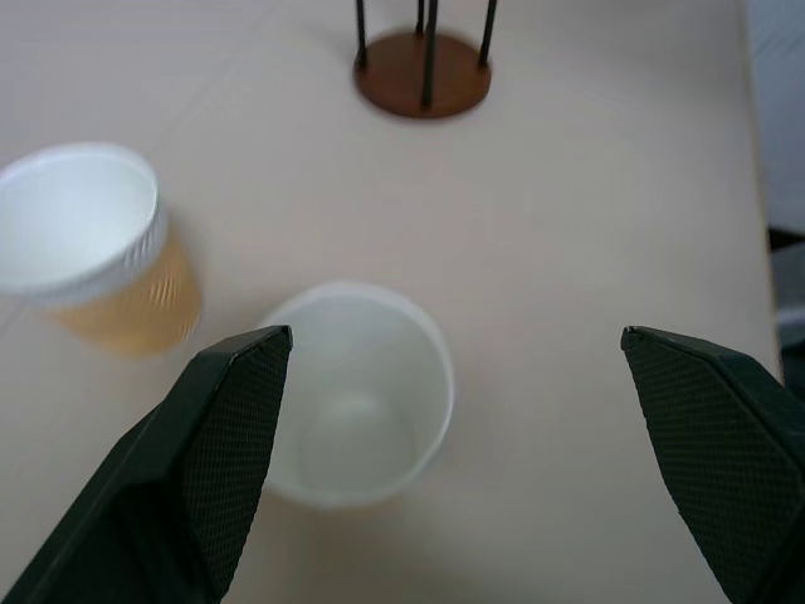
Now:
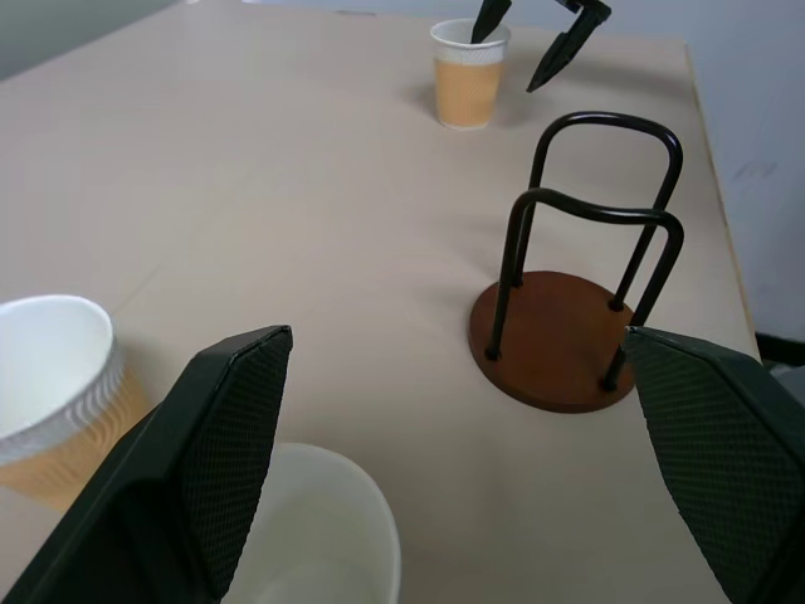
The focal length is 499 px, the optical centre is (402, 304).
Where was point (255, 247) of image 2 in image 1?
[267, 112]
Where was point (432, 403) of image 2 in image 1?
[452, 266]
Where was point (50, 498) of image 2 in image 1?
[110, 344]
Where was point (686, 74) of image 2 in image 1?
out of view
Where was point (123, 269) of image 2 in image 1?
[133, 135]
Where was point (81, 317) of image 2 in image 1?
[117, 174]
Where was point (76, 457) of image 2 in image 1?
[133, 305]
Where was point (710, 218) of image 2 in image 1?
[733, 88]
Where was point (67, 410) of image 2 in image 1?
[124, 260]
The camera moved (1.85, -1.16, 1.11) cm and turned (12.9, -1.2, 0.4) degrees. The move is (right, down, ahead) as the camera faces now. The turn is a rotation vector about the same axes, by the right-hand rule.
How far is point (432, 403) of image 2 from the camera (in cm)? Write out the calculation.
Match in image 1: (452, 266)
Lens distortion: small
With the camera's turn undone = (452, 266) rotated by (-12.9, 1.2, -0.4) degrees = (463, 379)
Parallax in x = 463 - 432 = 31 px
Pixels from centre = 463 - 402 = 61 px
Depth = (focal length · move right - pixels from centre · move ahead) / parallax = (499 · 1.85 - 61 · 1.11) / 31 = (923.15 - 67.71) / 31 = 855.44 / 31 = 27.6 cm
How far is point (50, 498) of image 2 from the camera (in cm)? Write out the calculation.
Match in image 1: (110, 344)
Lens distortion: small
With the camera's turn undone = (110, 344) rotated by (-12.9, 1.2, -0.4) degrees = (112, 462)
Parallax in x = 112 - 50 = 62 px
Pixels from centre = 112 - 402 = -290 px
Depth = (focal length · move right - pixels from centre · move ahead) / parallax = (499 · 1.85 - (-290) · 1.11) / 62 = (923.15 - (-321.9)) / 62 = 1245.05 / 62 = 20.1 cm
